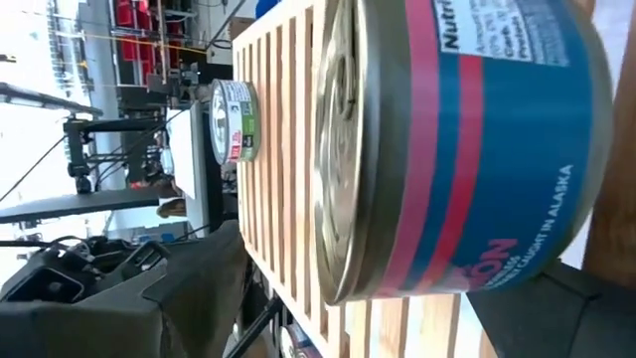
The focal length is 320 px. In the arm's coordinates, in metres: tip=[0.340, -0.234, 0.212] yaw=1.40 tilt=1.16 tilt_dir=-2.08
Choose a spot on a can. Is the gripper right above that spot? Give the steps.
Can: pixel (235, 115)
Spot straight below the gripper: (428, 228)
Error right in the image ≈ -0.206 m
Error up in the image ≈ 0.069 m
Image right, in the arm's axes = (cos(yaw), sin(yaw)) = (cos(1.40), sin(1.40)) = (0.170, 0.985)
Image up, in the arm's axes = (-sin(yaw), cos(yaw)) = (-0.985, 0.170)
Move = error right * image right + error up * image up = -0.206 * (0.170, 0.985) + 0.069 * (-0.985, 0.170) = (-0.103, -0.191) m
New position = tip + move = (0.340, -0.234) + (-0.103, -0.191) = (0.237, -0.425) m
Distance to move = sqrt((-0.103)^2 + (-0.191)^2) = 0.217 m
Lined up (within 0.02 m)? 0.217 >= 0.02, so no
